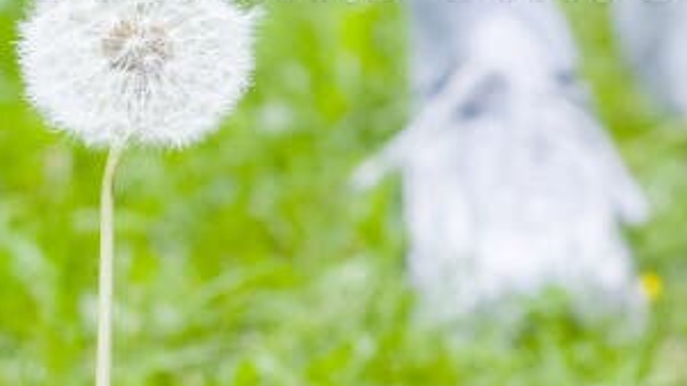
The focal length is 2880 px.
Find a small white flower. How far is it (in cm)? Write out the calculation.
Location: (135, 49)
Edge pixels: (17, 51), (249, 46)
Size in the image = √((249 − 17)² + (51 − 46)²) = 232 px
True size ≈ 5.4 cm
Distance = focal length × true size ÷ size in the image = 2880 × 5.4 ÷ 232 = 67.0 cm
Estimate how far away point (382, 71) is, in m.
1.108
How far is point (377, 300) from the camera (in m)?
0.898
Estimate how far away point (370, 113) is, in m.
1.080
